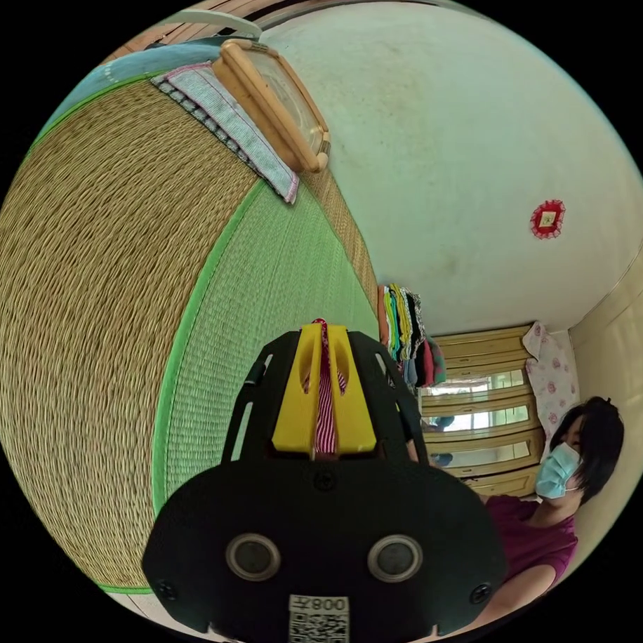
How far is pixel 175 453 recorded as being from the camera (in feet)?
0.51

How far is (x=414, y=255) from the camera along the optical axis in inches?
47.63

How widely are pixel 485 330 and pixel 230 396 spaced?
292.4cm

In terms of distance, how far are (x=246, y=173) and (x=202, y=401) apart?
41.9 cm

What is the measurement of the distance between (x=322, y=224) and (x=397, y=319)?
2.964ft

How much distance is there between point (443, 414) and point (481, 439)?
0.60 metres

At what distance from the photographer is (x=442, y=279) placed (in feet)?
4.55

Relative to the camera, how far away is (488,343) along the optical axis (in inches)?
77.26

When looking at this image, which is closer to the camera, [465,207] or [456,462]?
[465,207]

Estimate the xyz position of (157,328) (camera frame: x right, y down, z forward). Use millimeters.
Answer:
(-183, 5, 176)

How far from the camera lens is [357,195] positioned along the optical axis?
0.88 meters

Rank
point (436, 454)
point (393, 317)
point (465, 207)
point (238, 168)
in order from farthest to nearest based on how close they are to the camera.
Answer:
point (436, 454) > point (393, 317) > point (465, 207) > point (238, 168)

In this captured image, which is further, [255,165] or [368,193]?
[368,193]

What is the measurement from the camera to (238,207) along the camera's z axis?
304mm

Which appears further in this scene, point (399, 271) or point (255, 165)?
point (399, 271)

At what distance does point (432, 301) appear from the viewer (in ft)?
5.53

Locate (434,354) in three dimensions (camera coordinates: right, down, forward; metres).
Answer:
(1.152, 0.319, 1.797)

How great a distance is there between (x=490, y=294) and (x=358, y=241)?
143.3 centimetres

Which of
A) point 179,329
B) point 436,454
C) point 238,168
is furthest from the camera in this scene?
point 436,454

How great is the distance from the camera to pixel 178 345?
0.644 ft

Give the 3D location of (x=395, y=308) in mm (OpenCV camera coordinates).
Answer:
(523, -96, 1343)

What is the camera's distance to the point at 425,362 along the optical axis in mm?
1778

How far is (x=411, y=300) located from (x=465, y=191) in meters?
0.79
